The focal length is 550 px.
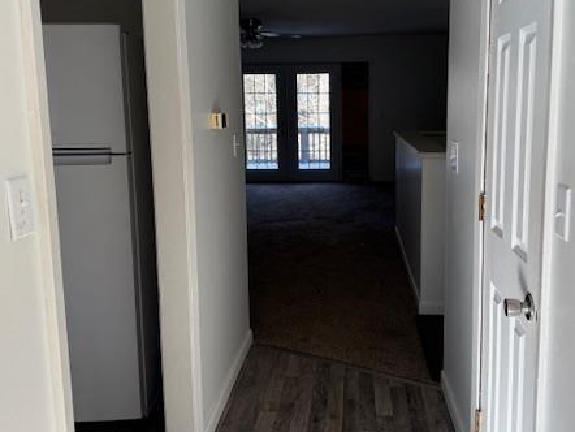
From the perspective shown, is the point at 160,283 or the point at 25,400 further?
the point at 160,283

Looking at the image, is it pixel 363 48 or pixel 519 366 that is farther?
pixel 363 48

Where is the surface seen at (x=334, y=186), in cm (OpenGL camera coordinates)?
(82, 50, -927)

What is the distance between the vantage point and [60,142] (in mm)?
2381

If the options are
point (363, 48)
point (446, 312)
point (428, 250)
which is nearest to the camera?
point (446, 312)

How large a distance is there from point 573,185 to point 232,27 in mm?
2265

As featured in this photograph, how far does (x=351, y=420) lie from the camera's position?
2547 millimetres

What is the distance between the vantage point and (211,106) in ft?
8.10

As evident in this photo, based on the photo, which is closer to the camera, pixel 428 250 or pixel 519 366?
pixel 519 366

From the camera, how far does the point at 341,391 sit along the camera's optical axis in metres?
2.82

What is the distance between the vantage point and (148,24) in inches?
78.2

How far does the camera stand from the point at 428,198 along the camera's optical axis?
12.1 feet

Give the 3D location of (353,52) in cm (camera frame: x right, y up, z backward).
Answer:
(113, 280, -919)

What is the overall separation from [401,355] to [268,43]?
7336 mm

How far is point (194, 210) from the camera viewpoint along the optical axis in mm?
2196

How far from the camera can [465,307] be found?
2.18 metres

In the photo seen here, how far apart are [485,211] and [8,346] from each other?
4.77 feet

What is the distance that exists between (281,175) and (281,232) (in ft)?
12.1

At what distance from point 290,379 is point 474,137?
1.67m

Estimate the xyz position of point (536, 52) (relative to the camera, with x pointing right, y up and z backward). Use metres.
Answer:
(0.62, 0.41, -1.29)

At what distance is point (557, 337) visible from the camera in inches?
46.5

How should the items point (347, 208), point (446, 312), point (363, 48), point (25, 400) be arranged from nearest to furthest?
point (25, 400), point (446, 312), point (347, 208), point (363, 48)

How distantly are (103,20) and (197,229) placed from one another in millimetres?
1330
